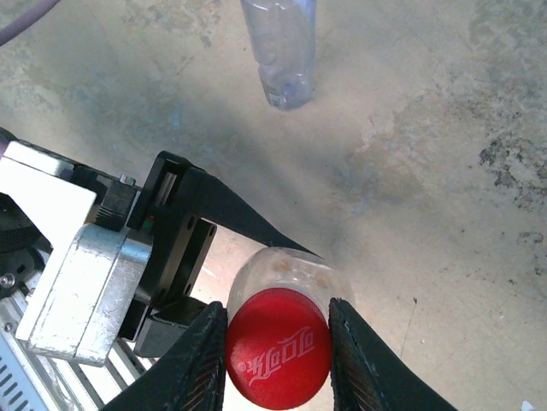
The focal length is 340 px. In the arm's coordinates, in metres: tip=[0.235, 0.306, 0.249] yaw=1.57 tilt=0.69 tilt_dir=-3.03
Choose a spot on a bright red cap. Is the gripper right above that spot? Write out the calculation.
Bright red cap: pixel (278, 347)
Where the gripper would land: (278, 317)
Offset right in the image ≈ 0.001 m
Offset up in the image ≈ -0.006 m
Image right, in the arm's axes = (cos(yaw), sin(yaw)) = (cos(1.57), sin(1.57)) = (0.001, 1.000)
Image up, in the arm's axes = (-sin(yaw), cos(yaw)) = (-1.000, 0.001)
Move = offset right × image right + offset up × image up = 0.001 × (0.001, 1.000) + (-0.006) × (-1.000, 0.001) = (0.006, 0.001) m
Target = tip + move = (0.235, 0.306) + (0.006, 0.001) = (0.241, 0.307) m
Length of the move = √(0.006² + 0.001²) = 0.006 m
Lined up (within 0.02 m)? 0.006 < 0.02, so yes
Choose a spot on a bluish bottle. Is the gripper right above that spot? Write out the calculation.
Bluish bottle: pixel (282, 51)
Where the gripper would land: (278, 317)
Offset right in the image ≈ -0.009 m
Offset up in the image ≈ 0.182 m
Image right, in the arm's axes = (cos(yaw), sin(yaw)) = (cos(1.57), sin(1.57)) = (0.001, 1.000)
Image up, in the arm's axes = (-sin(yaw), cos(yaw)) = (-1.000, 0.001)
Move = offset right × image right + offset up × image up = -0.009 × (0.001, 1.000) + 0.182 × (-1.000, 0.001) = (-0.182, -0.009) m
Target = tip + move = (0.235, 0.306) + (-0.182, -0.009) = (0.053, 0.297) m
Length of the move = √((-0.182)² + (-0.009)²) = 0.182 m
Lined up (within 0.02 m)? 0.182 ≥ 0.02, so no
